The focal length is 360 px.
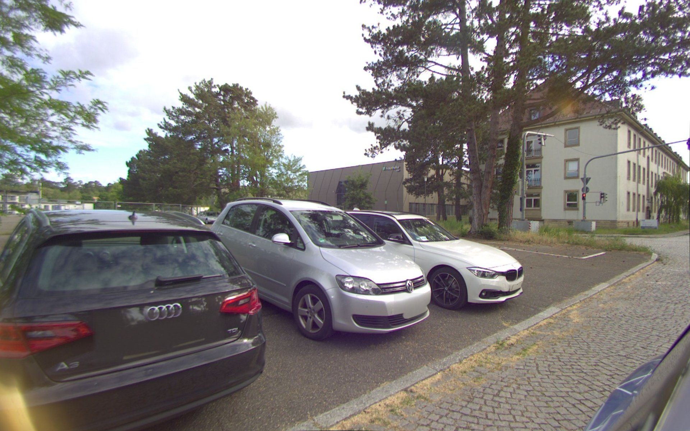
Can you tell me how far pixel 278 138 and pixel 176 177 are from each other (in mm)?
12502

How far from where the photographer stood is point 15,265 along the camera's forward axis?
2932 mm

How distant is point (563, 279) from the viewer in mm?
8219

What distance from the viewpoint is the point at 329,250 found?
430 centimetres

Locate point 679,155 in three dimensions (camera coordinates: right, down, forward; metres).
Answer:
(60.71, -9.62, 63.83)

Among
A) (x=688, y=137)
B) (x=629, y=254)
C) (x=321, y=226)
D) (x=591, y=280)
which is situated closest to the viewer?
(x=321, y=226)

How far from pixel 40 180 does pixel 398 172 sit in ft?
178

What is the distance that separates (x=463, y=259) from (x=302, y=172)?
39569 mm

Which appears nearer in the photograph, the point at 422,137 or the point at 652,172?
the point at 422,137

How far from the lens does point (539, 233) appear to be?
18.7 m

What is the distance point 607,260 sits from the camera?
11.4m

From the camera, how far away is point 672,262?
11.6 m

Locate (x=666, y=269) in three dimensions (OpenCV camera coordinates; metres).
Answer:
(9.37, 1.60, 10.24)

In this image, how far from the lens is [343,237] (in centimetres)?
511

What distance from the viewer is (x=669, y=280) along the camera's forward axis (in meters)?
8.40

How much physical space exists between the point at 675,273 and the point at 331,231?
9.60 meters

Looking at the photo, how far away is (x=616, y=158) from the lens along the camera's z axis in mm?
37232

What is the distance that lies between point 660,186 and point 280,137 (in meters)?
51.4

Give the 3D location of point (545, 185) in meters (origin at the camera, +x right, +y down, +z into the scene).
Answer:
(24.34, -2.90, 42.37)

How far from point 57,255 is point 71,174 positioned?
1264cm

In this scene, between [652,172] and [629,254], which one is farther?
[652,172]

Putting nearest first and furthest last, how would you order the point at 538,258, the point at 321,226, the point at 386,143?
the point at 321,226 < the point at 538,258 < the point at 386,143
